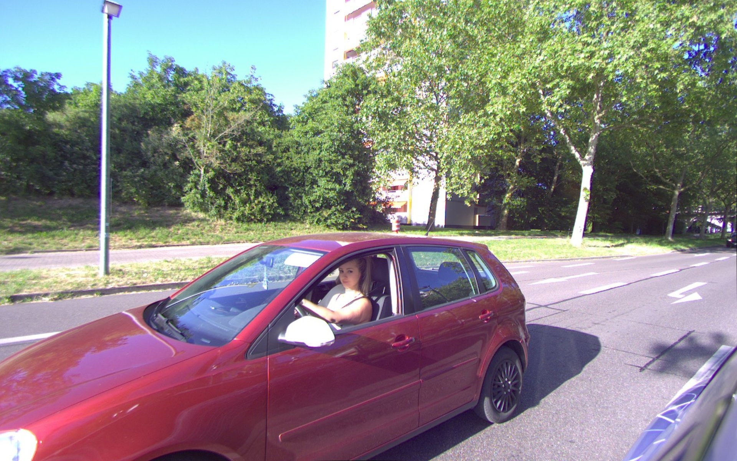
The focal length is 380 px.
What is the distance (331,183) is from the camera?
21962 mm

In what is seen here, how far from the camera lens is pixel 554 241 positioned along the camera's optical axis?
21821mm

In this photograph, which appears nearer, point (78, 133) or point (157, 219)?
point (157, 219)

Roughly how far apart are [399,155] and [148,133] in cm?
1392

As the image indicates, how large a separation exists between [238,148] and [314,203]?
5.10 meters

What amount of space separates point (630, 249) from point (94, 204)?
2921 centimetres

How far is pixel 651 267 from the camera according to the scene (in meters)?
14.7

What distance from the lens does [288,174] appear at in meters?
22.2

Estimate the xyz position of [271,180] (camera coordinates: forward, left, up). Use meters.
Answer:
(21.81, 5.24, 2.52)

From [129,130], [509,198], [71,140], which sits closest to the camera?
[71,140]

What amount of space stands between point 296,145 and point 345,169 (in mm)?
3391

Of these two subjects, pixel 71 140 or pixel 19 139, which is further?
pixel 71 140

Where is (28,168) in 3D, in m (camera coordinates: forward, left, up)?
(16.76, 14.74, 2.46)

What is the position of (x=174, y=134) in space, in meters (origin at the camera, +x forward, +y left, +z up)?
(20.08, 9.98, 4.64)

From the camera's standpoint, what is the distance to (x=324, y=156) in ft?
73.3

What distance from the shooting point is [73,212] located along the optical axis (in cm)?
1651

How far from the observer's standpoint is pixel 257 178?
834 inches

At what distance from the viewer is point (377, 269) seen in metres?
3.94

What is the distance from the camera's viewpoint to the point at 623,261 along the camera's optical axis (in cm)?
1715

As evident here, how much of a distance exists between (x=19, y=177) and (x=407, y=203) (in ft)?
131

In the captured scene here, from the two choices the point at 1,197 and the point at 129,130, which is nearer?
the point at 1,197

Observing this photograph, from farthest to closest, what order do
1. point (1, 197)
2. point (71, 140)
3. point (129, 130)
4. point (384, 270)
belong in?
1. point (129, 130)
2. point (71, 140)
3. point (1, 197)
4. point (384, 270)

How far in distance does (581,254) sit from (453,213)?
27144 millimetres
